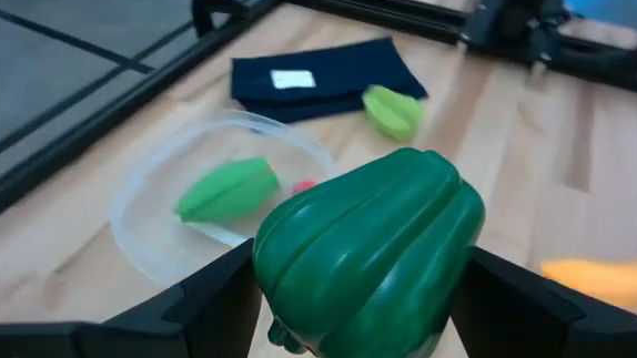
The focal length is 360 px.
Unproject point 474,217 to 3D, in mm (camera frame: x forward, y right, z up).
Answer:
(84, 37, -9)

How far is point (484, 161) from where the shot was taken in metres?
0.39

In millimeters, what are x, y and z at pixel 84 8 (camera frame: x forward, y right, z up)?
(2514, -1636, 1196)

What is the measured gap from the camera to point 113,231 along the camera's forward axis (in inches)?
12.67

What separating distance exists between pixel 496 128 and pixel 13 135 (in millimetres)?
2042

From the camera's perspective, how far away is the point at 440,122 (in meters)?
0.43

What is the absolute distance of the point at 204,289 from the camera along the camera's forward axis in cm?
7.1

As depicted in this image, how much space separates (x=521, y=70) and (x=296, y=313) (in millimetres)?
546

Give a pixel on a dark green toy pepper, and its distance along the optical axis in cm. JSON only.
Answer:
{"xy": [367, 263], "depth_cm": 7.3}

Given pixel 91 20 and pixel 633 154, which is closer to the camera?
pixel 633 154

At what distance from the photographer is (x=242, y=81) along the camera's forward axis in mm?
443

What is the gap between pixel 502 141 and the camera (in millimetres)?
410

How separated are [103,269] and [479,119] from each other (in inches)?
16.81

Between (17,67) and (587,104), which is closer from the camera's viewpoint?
(587,104)

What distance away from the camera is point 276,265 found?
0.253 ft

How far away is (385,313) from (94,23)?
2942 mm

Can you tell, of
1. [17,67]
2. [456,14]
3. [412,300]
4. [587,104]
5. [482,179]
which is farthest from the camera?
[17,67]

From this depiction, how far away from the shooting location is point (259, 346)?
0.26m
